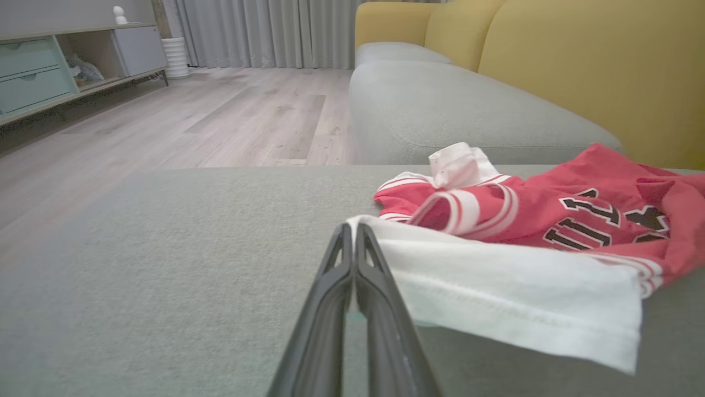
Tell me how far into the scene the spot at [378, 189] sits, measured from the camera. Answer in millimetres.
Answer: 286 millimetres.
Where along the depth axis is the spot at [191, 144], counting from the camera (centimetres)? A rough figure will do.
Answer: 133 centimetres.
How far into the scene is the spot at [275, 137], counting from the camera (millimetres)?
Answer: 1419 millimetres.
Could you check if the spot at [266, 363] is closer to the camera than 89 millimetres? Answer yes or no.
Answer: No.
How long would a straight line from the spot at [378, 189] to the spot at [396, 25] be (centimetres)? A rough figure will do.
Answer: 262 centimetres.
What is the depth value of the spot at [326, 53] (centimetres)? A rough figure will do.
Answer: 318 centimetres.
